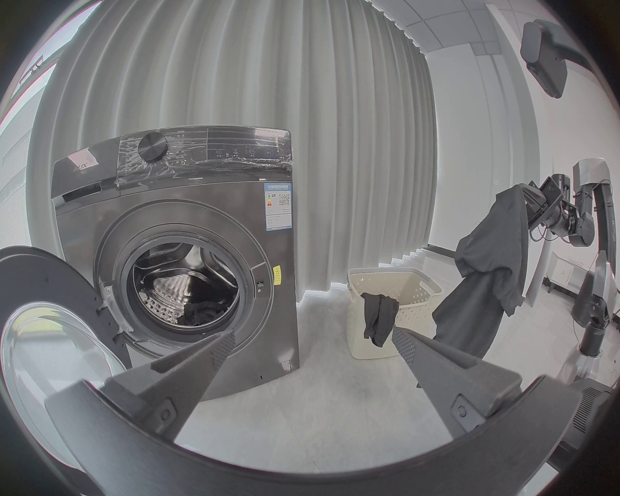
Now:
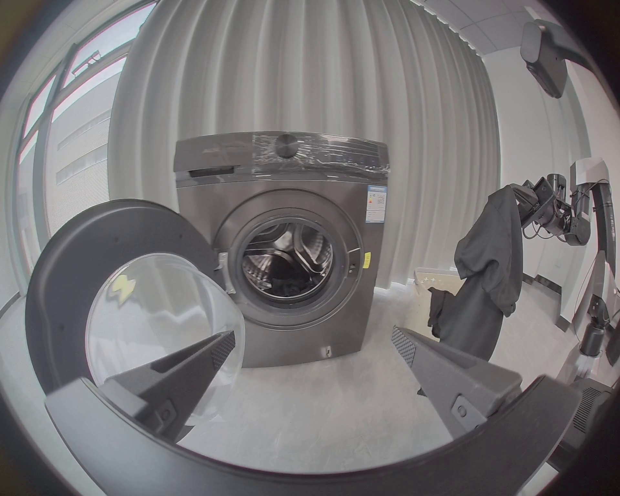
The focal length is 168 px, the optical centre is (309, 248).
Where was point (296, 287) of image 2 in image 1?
[212, 311]
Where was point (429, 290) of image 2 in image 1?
[362, 296]
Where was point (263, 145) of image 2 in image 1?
[128, 150]
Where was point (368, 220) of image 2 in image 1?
[270, 227]
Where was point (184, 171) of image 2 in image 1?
[59, 197]
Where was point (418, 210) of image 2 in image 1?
[350, 206]
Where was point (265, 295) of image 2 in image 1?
[172, 328]
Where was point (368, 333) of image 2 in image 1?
[309, 345]
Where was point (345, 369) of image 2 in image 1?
[285, 391]
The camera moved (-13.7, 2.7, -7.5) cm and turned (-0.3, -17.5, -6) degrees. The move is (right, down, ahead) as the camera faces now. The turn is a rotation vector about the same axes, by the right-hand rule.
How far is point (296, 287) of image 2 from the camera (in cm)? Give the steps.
Match in image 1: (212, 311)
Lens distortion: too large to triangulate
Depth ~ 68.0 cm
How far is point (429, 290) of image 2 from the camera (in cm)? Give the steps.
Match in image 1: (362, 296)
Lens distortion: too large to triangulate
Depth ~ 54.3 cm
